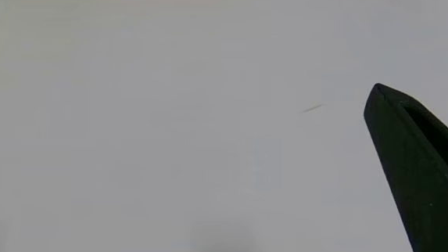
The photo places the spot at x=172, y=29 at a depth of 32.7cm.
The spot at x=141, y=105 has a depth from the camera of 27.3cm.
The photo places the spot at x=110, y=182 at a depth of 23.2cm.
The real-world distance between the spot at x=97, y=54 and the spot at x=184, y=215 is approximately 12.9cm.
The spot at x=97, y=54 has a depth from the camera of 30.2cm.
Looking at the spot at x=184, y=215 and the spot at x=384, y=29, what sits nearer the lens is the spot at x=184, y=215.
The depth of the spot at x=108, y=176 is 23.4cm.
